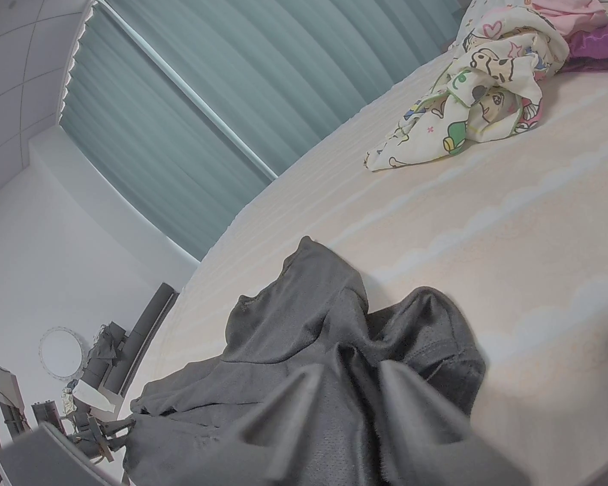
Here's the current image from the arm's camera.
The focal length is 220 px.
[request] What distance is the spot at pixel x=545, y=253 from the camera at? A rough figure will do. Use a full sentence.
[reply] From the viewpoint of this photo, the spot at pixel x=545, y=253 is 7 cm away.
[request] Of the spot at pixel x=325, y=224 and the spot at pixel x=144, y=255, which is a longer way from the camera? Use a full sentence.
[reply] Comparing how far the spot at pixel x=325, y=224 and the spot at pixel x=144, y=255 are from the camera, the farther is the spot at pixel x=144, y=255.
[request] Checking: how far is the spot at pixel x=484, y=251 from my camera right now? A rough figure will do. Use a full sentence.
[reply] The camera depth at the spot at pixel x=484, y=251 is 10 cm.
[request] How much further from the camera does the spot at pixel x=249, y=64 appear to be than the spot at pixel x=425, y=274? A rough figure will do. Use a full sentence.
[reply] Measured from the camera, the spot at pixel x=249, y=64 sits behind the spot at pixel x=425, y=274 by 110 cm.
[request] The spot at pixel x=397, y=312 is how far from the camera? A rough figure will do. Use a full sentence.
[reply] The spot at pixel x=397, y=312 appears at a camera distance of 10 cm.
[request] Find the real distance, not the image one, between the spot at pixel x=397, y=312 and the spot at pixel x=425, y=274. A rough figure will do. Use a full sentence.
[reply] Measured point to point, the spot at pixel x=397, y=312 and the spot at pixel x=425, y=274 are 4 cm apart.
